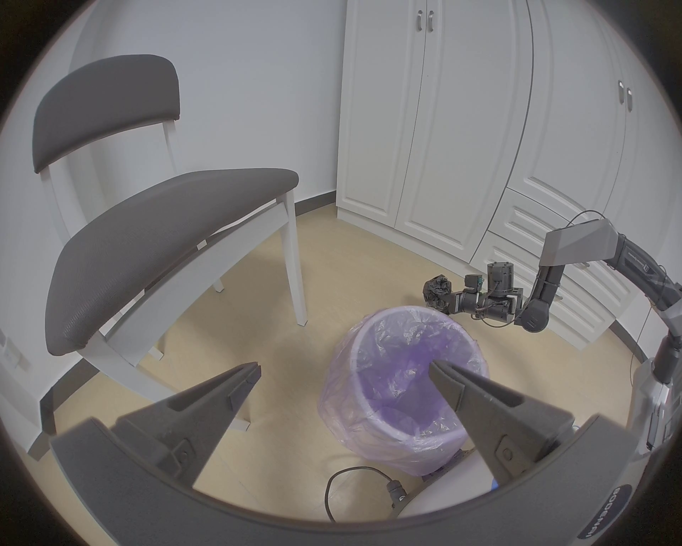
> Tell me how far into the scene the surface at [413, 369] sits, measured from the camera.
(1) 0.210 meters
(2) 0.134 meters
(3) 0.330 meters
3
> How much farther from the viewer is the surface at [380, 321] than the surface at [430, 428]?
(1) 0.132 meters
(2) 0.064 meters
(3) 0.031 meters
1
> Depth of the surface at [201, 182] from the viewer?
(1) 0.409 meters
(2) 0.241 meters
2
